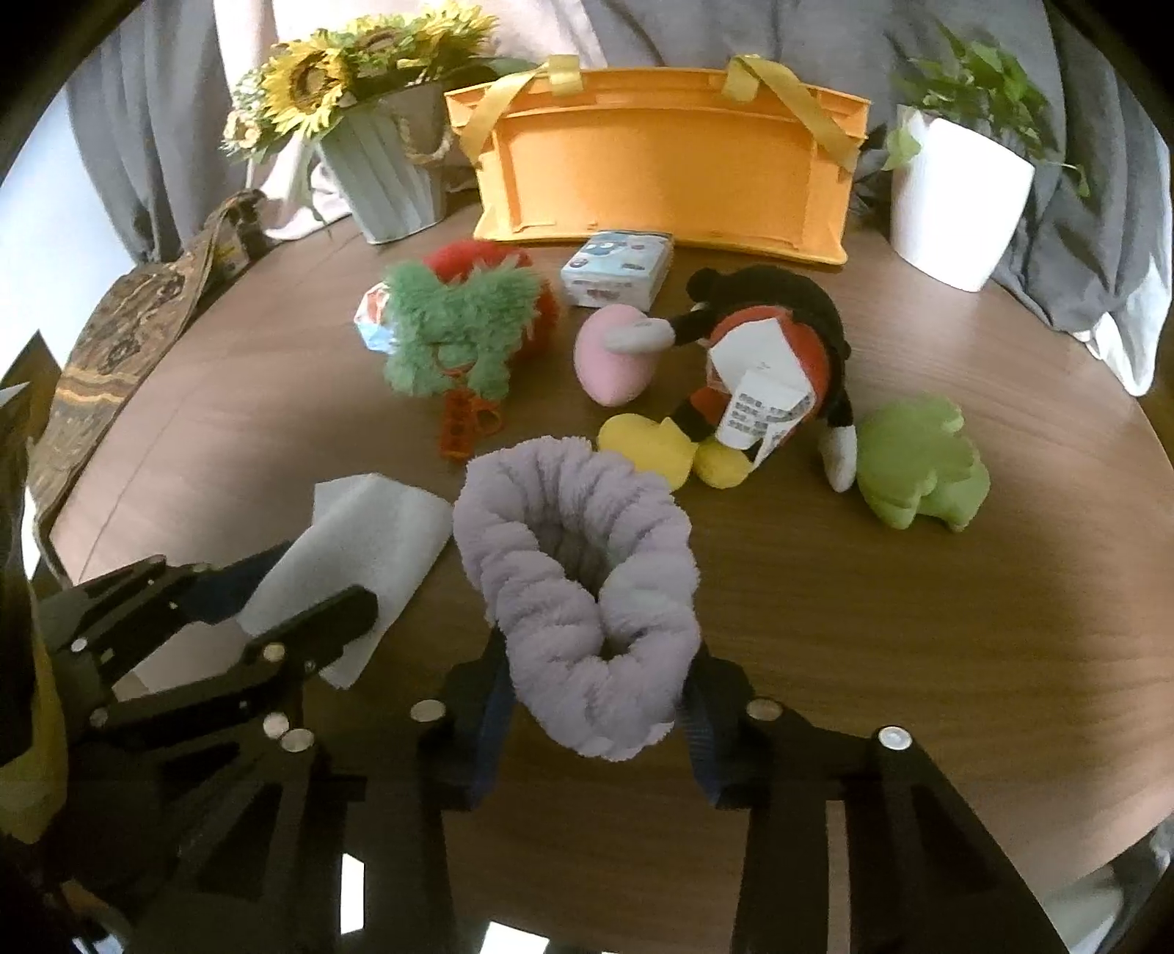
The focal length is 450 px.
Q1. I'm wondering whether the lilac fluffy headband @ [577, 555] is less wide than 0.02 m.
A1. No

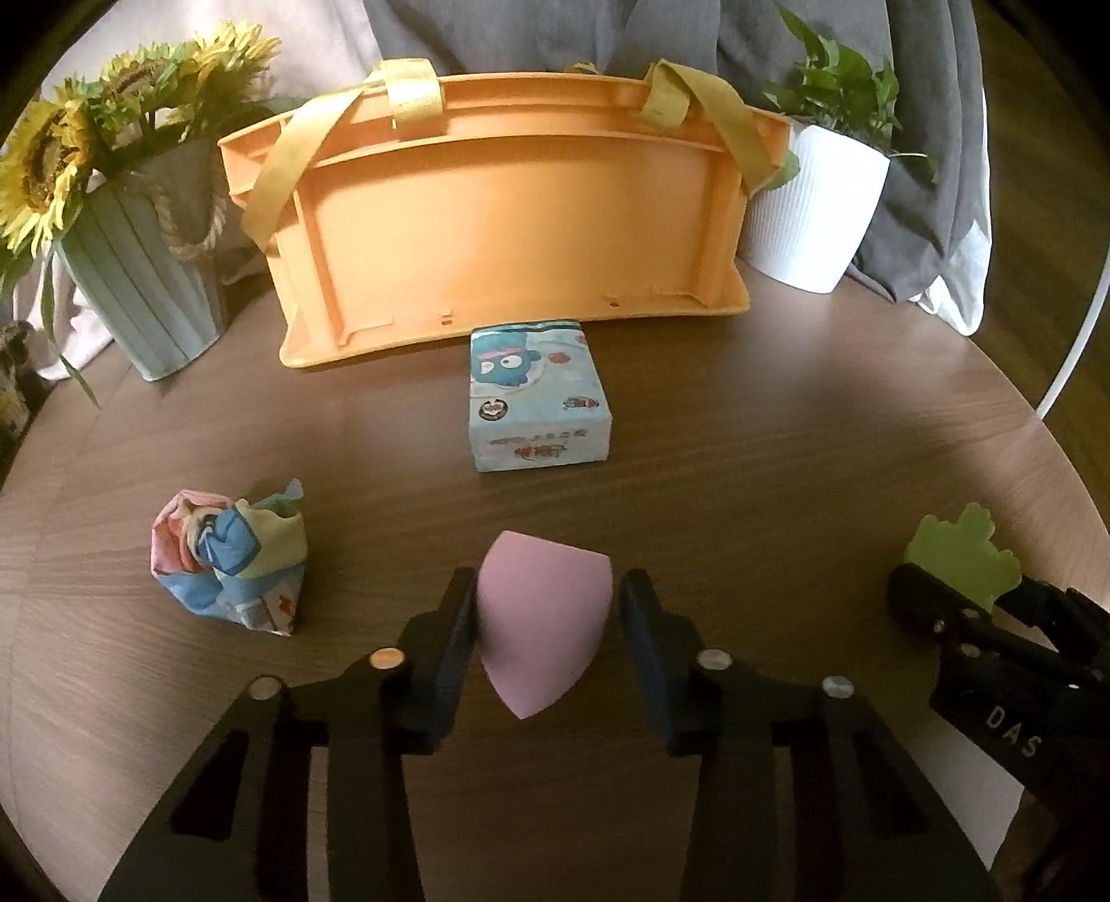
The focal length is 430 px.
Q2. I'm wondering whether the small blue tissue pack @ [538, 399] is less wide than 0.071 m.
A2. Yes

